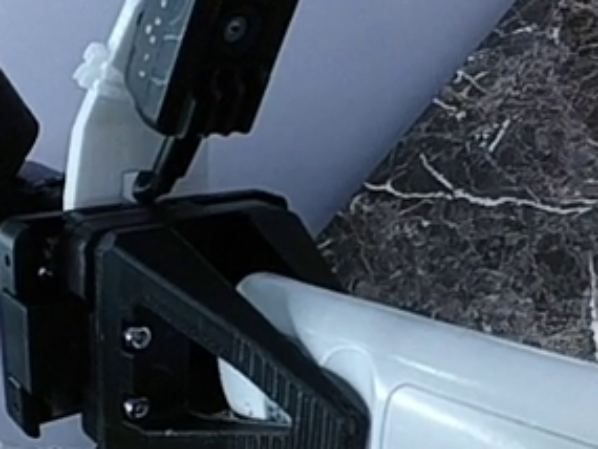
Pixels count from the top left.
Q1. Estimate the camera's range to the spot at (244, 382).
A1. 18 centimetres

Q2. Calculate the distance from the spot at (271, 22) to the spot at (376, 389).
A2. 10 centimetres

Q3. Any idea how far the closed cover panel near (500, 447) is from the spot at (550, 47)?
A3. 62 centimetres

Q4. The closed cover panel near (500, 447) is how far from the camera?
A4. 13 centimetres

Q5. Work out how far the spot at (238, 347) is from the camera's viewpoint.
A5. 17 centimetres

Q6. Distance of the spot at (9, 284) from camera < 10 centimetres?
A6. No

